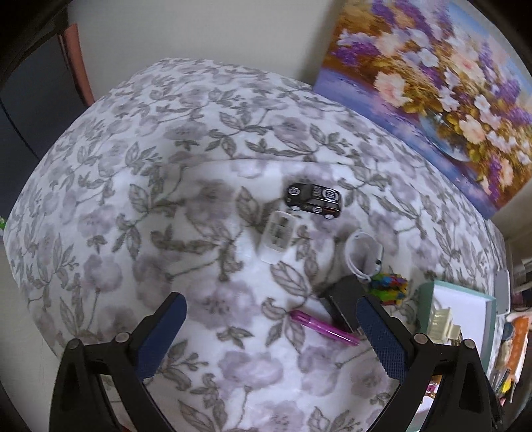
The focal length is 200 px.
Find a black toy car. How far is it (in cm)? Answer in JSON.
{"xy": [313, 201], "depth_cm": 22.9}
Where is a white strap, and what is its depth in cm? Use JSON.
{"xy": [364, 254], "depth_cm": 23.6}
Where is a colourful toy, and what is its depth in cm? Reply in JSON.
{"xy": [389, 287], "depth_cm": 19.8}
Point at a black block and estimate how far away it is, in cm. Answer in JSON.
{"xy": [344, 301], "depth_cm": 18.5}
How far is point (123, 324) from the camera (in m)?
0.168
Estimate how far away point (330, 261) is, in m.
0.228
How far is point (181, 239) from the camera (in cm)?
21.3
